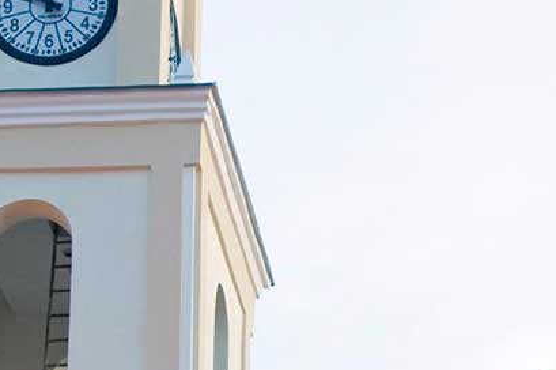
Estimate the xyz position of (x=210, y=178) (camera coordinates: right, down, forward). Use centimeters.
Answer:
(-55, -5, 2593)

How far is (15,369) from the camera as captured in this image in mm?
27285

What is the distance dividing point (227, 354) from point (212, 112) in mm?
2511

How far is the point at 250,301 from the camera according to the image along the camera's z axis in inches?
1120

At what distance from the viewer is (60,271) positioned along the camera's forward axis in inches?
1055

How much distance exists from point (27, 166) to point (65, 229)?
0.67 meters

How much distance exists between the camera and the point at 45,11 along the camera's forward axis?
26163mm

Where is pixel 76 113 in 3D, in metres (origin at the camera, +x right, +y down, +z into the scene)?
(-1.59, -0.56, 25.48)

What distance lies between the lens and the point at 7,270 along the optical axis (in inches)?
1069

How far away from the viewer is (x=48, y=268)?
2697cm

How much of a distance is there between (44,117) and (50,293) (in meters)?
1.91

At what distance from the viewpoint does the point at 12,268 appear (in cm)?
2711

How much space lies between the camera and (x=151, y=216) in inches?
996

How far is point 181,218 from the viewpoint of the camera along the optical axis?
82.8 ft

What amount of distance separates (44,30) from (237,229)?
8.43 feet

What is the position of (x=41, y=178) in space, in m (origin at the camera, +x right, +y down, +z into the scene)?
(-1.88, -0.05, 25.61)

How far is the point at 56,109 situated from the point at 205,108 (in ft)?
3.90

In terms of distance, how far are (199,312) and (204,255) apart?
0.53m
